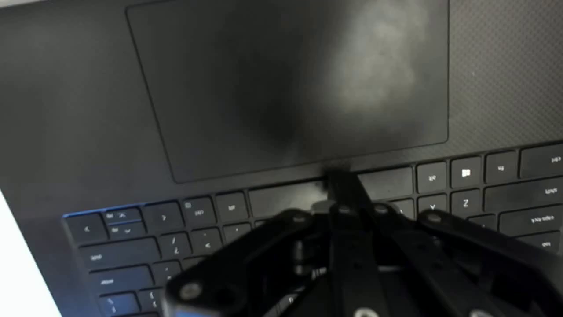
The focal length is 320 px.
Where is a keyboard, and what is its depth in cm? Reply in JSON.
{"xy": [123, 251], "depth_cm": 18.4}
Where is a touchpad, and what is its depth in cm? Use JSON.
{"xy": [299, 84], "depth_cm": 15.6}
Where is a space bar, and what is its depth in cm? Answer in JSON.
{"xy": [286, 195], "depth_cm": 17.5}
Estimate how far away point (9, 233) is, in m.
0.191
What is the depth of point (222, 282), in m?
0.088
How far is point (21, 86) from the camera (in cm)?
15.4
